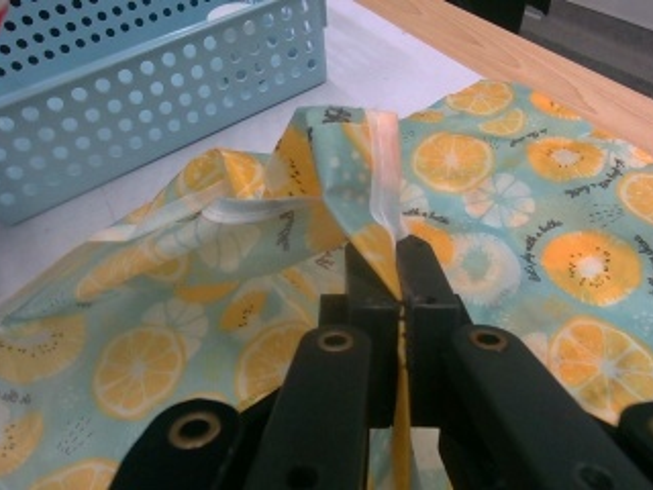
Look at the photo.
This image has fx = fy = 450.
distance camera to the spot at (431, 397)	77 mm.
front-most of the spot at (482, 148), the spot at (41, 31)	The spot at (482, 148).
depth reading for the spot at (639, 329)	207 mm.
